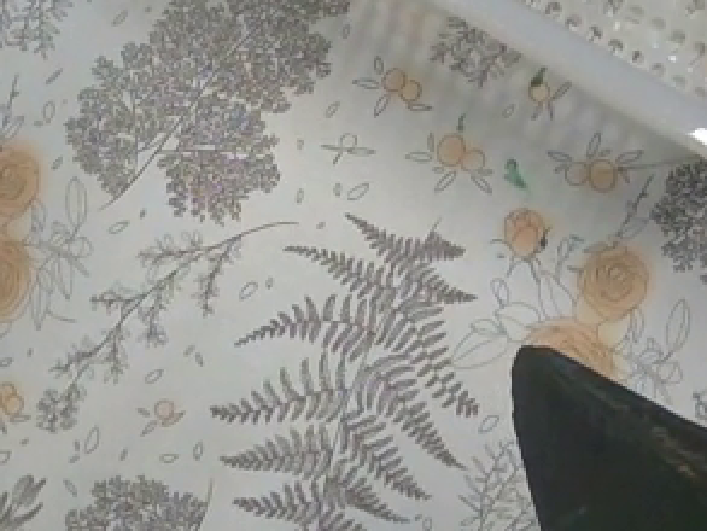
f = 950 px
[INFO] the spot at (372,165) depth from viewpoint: 15 in
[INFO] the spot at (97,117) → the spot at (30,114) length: 1 in
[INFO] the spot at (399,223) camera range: 15 in
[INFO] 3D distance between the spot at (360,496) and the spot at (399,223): 4 in
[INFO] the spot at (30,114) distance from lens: 15 in
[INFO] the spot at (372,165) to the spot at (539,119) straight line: 3 in
